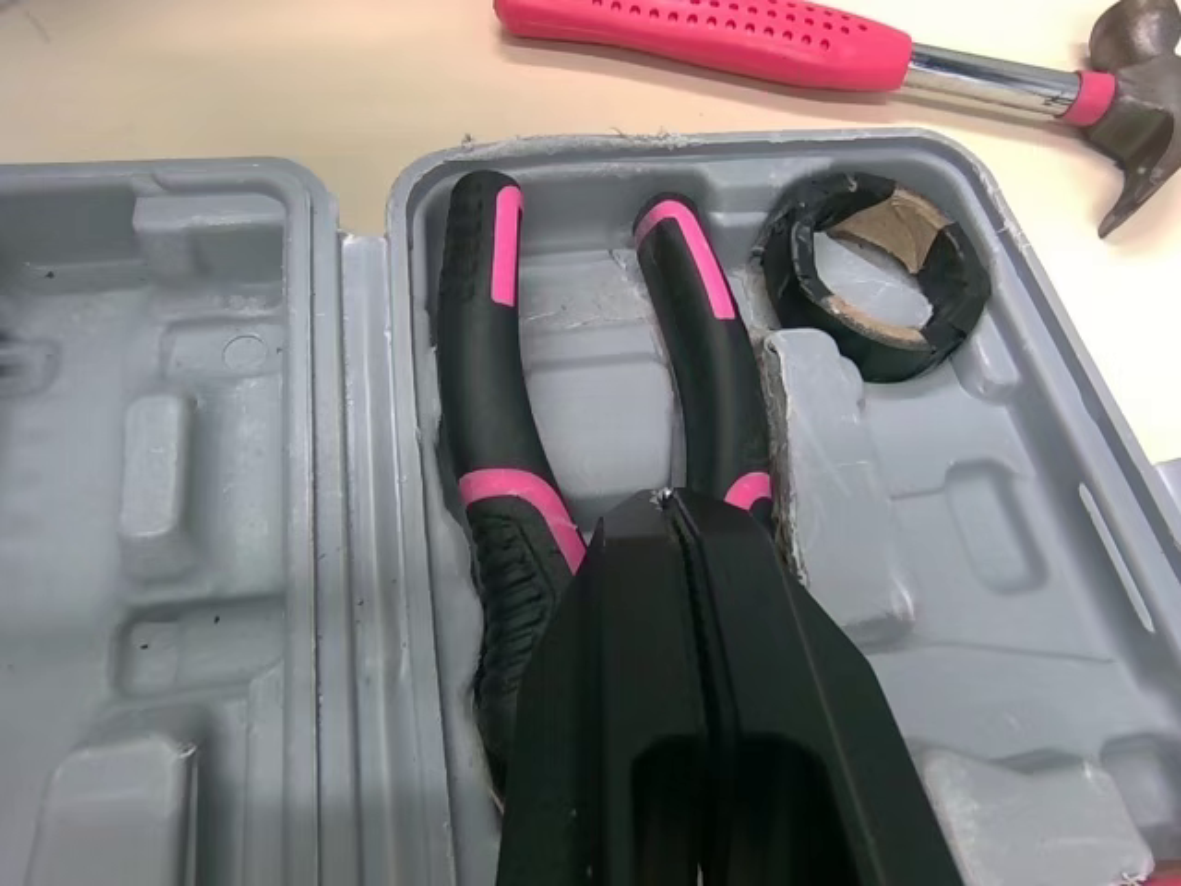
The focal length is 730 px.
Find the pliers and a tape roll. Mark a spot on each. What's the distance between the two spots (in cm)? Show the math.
Pliers: pixel (526, 539), depth: about 10.1 cm
Tape roll: pixel (862, 207), depth: about 15.0 cm
Offset in the image plane: about 9.0 cm
Depth offset = 15.0 - 10.1 = 4.9 cm
Distance = sqrt(offset in the image plane^2 + depth offset^2) = sqrt(9.0^2 + 4.9^2) = 10.2 cm
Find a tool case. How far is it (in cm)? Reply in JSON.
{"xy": [240, 608], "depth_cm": 11.0}
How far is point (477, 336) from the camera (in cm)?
11.5
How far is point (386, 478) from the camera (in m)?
0.110
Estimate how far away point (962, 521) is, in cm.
13.4
